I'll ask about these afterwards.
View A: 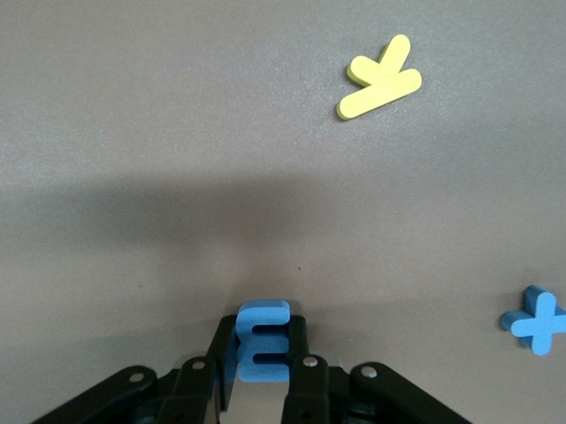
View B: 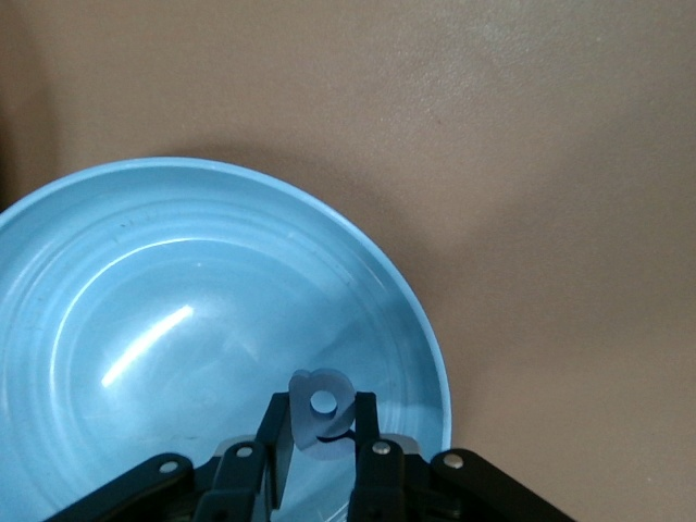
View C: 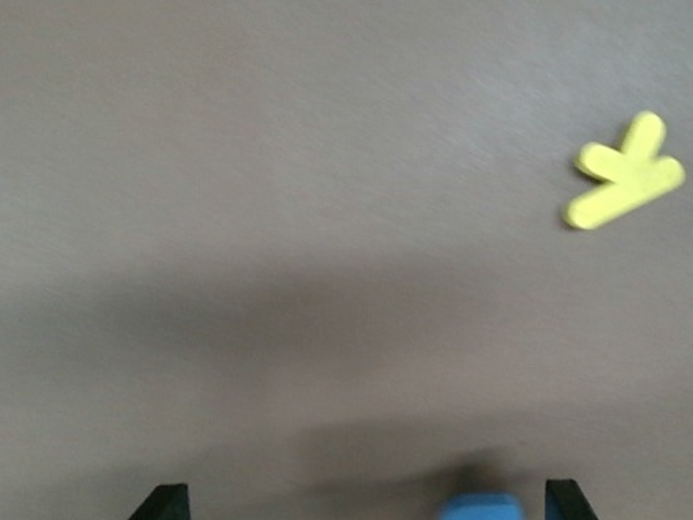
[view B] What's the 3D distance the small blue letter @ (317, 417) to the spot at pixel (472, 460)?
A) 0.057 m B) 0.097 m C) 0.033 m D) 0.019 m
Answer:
A) 0.057 m
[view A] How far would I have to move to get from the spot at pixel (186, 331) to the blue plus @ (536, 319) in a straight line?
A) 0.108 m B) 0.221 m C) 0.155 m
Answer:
C) 0.155 m
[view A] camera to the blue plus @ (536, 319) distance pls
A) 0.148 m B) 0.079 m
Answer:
A) 0.148 m
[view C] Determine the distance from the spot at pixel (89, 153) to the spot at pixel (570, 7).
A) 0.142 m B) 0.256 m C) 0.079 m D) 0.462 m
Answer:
A) 0.142 m
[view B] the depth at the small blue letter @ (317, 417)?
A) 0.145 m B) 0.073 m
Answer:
A) 0.145 m
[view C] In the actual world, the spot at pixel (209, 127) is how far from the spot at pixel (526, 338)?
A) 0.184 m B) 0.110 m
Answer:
B) 0.110 m
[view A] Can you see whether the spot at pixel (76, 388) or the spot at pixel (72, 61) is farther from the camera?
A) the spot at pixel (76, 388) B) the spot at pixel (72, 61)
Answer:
A) the spot at pixel (76, 388)
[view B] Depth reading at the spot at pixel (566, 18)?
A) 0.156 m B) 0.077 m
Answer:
A) 0.156 m
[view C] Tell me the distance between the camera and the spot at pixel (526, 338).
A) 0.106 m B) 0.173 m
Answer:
B) 0.173 m
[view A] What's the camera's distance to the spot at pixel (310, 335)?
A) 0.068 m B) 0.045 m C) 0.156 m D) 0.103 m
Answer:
C) 0.156 m
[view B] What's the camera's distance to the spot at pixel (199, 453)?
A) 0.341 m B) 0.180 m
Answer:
B) 0.180 m
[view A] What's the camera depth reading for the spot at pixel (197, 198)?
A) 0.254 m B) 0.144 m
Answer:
B) 0.144 m
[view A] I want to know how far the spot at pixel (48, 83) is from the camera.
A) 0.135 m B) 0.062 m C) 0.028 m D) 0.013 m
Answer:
A) 0.135 m
